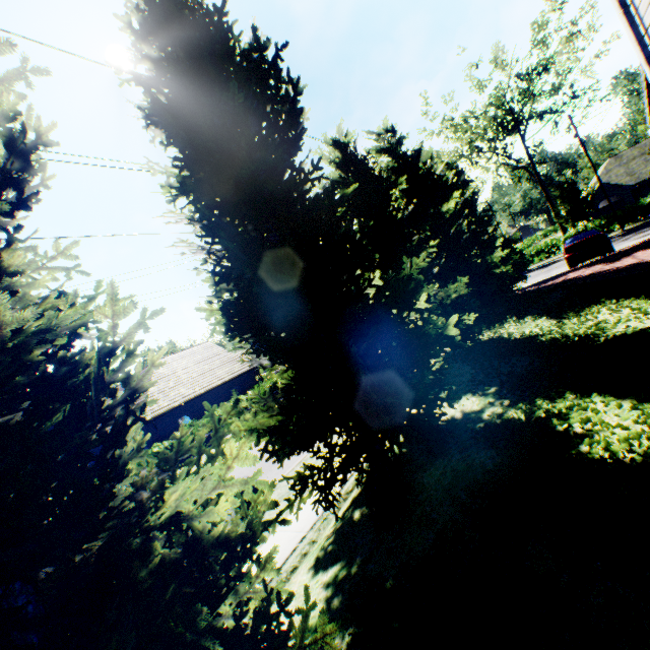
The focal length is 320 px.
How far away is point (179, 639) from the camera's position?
6.82 ft

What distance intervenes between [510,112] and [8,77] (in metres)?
43.0

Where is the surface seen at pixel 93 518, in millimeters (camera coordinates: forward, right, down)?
(2918, -2074, 1737)

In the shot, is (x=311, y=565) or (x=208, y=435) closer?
(x=311, y=565)

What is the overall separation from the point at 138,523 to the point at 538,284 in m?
17.4

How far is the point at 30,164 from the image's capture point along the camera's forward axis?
3672 mm

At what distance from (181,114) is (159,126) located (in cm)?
90

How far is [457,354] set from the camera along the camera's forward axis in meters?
11.5

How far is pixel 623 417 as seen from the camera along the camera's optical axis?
4.43 metres

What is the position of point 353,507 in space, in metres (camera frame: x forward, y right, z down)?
(6.72, 0.60, 3.77)

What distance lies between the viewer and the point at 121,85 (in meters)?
6.71

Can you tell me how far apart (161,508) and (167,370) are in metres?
28.2

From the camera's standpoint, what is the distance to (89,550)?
3643mm

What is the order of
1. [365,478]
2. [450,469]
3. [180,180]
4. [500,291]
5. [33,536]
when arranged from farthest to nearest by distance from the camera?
[500,291]
[365,478]
[180,180]
[450,469]
[33,536]

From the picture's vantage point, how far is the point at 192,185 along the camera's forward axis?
6602 millimetres

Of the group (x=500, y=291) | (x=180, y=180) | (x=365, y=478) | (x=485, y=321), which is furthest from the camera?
(x=500, y=291)

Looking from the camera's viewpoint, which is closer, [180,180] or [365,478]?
[180,180]

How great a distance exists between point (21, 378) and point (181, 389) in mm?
25288

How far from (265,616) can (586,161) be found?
99.7 m

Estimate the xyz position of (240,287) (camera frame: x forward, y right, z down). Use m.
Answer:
(7.49, -1.95, -0.85)

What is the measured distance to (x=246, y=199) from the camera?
664 centimetres

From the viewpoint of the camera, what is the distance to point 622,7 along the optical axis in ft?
16.1
